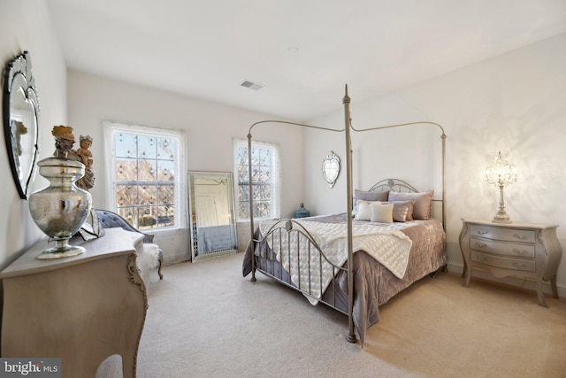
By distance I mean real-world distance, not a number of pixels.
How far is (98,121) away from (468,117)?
16.2 feet

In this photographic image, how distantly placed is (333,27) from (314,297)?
259 cm

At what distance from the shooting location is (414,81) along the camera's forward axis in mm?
3385

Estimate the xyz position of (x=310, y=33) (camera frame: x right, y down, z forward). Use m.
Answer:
(0.28, -1.58, 2.31)

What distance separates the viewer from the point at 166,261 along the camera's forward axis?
3.58 m

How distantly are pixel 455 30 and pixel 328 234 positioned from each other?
240cm

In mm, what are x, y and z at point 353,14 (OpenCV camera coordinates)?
(639, -1583, 2074)

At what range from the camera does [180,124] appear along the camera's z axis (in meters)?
3.76

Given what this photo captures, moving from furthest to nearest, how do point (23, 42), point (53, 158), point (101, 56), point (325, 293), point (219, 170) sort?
point (219, 170) → point (101, 56) → point (325, 293) → point (23, 42) → point (53, 158)

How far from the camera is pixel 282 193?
499cm

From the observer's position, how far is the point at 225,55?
2682 mm

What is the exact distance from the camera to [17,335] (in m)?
0.84

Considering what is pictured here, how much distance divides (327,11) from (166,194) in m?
3.31

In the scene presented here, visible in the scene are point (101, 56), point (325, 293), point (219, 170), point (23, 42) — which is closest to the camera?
point (23, 42)

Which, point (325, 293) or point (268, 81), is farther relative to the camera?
point (268, 81)

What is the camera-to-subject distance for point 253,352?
5.30 ft

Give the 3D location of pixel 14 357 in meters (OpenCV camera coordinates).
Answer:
(-0.98, 0.61, 0.83)

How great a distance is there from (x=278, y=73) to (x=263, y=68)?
0.24 m

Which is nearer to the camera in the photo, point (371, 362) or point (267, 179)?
point (371, 362)

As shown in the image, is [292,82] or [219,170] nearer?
[292,82]

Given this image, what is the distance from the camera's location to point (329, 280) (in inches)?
77.4

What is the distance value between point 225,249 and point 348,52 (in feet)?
11.5

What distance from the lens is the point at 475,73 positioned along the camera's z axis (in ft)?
9.58
